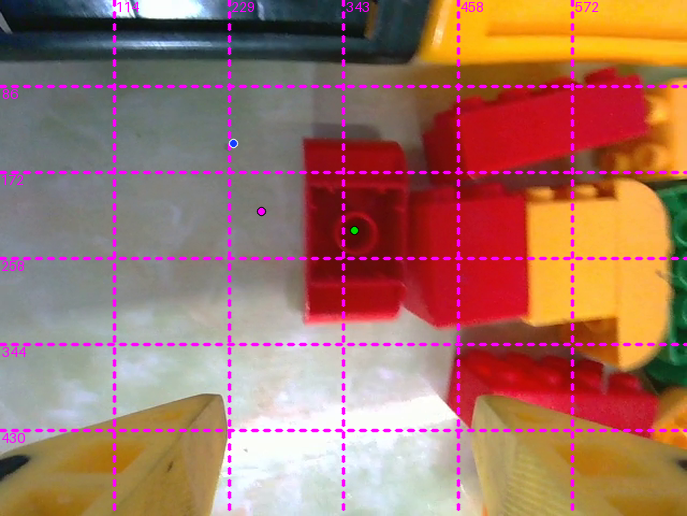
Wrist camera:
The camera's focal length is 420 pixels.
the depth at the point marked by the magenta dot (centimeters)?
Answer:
14.7 cm
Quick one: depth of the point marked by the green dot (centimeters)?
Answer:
13.4 cm
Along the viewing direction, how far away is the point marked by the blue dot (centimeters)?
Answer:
14.3 cm
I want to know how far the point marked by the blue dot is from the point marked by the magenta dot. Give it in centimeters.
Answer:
2.5 cm
